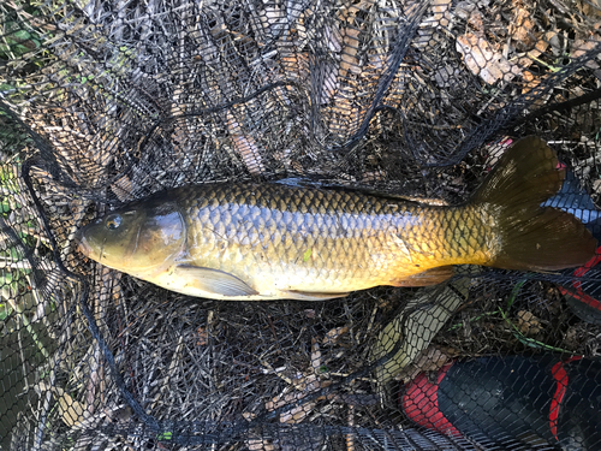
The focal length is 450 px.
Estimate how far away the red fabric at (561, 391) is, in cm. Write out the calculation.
Edge pixels: (580, 355), (555, 439)
Physical span ≈ 8.2 cm
Span in pixels = √((580 - 555)² + (439 - 355)²) = 88 px
Depth = focal length · physical span / span in pixels = 450 · 8.2 / 88 = 41.9 cm
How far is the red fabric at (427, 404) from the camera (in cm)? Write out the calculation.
Edge pixels: (451, 362), (452, 435)
Physical span ≈ 7.4 cm
Span in pixels = √((452 - 451)² + (435 - 362)²) = 73 px
Depth = focal length · physical span / span in pixels = 450 · 7.4 / 73 = 45.6 cm
